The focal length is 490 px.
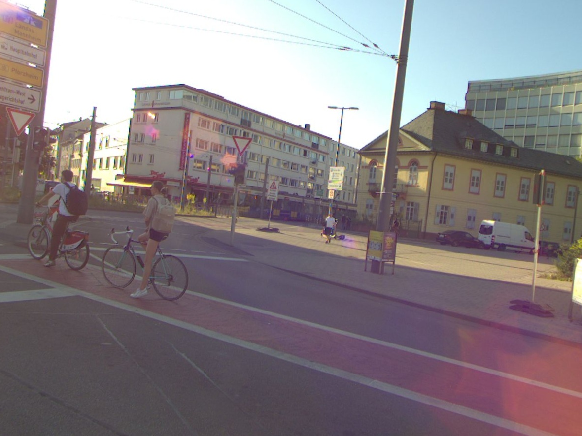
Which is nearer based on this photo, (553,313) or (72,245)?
(72,245)

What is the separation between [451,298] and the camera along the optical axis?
38.0 ft

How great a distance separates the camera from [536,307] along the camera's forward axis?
1062 cm

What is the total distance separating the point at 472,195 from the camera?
175ft

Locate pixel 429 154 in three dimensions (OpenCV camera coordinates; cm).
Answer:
(1426, -635, 5109)

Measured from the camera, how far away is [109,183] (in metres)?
66.7

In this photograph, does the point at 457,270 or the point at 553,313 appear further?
the point at 457,270

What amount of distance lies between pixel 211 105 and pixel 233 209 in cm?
2233

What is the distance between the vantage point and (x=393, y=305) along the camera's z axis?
10104 millimetres

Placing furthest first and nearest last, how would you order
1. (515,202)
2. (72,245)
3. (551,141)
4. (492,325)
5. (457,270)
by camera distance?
1. (551,141)
2. (515,202)
3. (457,270)
4. (492,325)
5. (72,245)

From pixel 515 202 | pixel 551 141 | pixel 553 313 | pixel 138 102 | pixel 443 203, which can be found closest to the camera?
pixel 553 313

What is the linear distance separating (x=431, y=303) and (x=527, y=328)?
1.98 meters

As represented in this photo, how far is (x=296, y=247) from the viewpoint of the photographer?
889 inches

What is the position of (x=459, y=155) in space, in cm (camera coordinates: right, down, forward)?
(1755, -631, 5176)

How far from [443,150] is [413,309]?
44.3 metres

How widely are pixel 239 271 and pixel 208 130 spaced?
2339 inches

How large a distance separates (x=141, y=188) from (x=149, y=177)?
2378mm

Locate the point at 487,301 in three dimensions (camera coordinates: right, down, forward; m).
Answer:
(4.58, 1.89, 11.67)

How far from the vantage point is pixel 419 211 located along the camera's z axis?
51692mm

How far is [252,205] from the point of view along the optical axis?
54.1 m

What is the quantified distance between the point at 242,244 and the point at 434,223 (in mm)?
35229

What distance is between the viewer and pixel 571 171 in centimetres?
5911

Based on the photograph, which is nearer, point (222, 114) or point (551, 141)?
point (222, 114)
